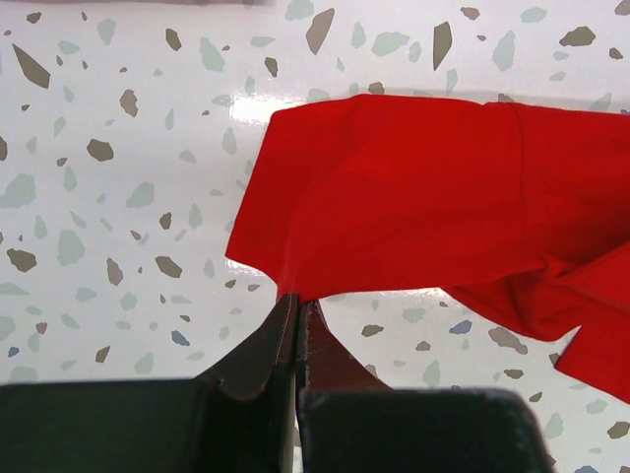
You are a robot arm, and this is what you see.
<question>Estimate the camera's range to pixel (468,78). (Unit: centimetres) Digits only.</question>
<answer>23.2</answer>
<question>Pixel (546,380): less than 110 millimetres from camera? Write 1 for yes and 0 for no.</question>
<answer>0</answer>
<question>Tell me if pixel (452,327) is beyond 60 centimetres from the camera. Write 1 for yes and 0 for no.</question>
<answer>0</answer>
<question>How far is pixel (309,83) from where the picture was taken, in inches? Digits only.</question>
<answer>9.5</answer>
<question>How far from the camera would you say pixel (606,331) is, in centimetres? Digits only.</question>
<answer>25.6</answer>
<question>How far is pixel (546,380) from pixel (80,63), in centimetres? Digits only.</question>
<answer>38.5</answer>
